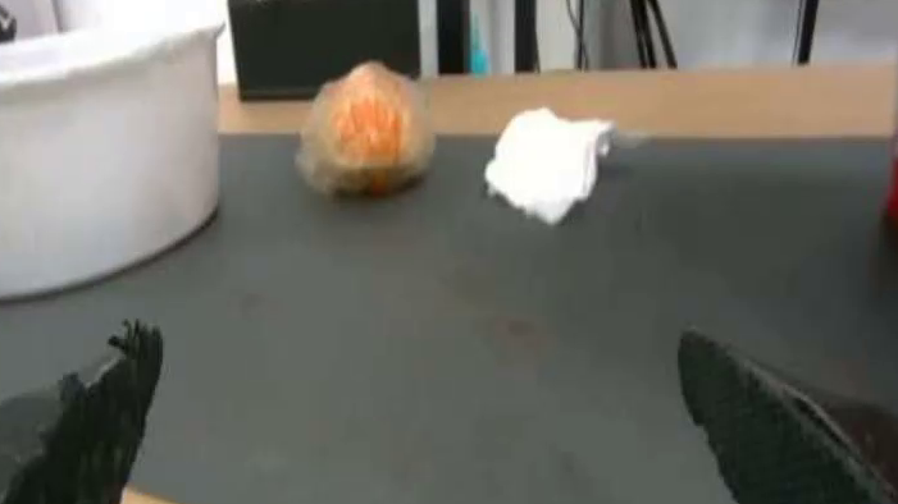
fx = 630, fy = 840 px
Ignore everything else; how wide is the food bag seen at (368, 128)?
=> 8.6 cm.
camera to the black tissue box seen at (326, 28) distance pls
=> 69.0 cm.
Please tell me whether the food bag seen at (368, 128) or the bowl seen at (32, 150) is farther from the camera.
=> The food bag.
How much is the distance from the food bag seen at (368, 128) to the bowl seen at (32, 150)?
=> 19.3 cm.
